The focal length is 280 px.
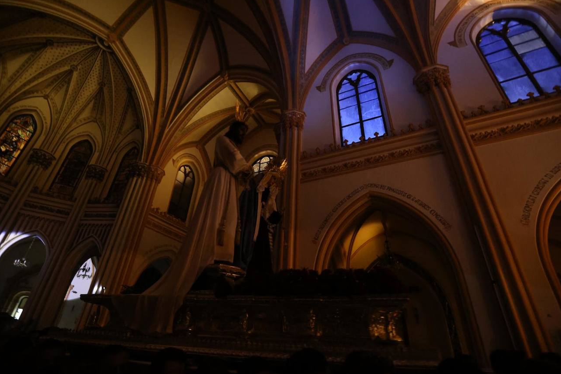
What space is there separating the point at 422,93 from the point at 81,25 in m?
10.5

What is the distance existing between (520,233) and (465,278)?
106 cm

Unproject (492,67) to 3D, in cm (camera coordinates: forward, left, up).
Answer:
(624, -477, 269)

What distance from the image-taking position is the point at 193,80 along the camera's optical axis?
1069cm

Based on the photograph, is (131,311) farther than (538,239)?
No

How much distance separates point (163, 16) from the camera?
939cm

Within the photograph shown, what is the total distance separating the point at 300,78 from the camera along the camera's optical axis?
27.0 feet

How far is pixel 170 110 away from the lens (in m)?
10.8

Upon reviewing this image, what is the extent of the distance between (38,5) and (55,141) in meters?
4.89

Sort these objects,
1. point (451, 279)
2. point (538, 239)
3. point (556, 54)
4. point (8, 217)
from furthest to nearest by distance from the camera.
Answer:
1. point (8, 217)
2. point (451, 279)
3. point (556, 54)
4. point (538, 239)

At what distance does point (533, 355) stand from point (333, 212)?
11.5 feet

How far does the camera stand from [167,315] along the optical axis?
77.7 inches

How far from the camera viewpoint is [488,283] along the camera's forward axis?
3.99 meters

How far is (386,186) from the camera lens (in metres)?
5.65

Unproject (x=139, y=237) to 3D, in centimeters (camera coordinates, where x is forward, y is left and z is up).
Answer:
(918, 464, -167)

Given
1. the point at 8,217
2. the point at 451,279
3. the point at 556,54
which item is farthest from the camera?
the point at 8,217

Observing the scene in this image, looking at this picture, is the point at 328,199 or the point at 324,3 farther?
the point at 324,3

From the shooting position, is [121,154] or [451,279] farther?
[121,154]

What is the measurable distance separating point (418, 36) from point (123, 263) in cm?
1029

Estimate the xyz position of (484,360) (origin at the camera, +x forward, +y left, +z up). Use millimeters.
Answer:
(3647, -2706, -2294)

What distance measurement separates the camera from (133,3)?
903 centimetres

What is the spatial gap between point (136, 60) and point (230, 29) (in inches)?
143

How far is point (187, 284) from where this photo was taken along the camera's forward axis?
2163 millimetres
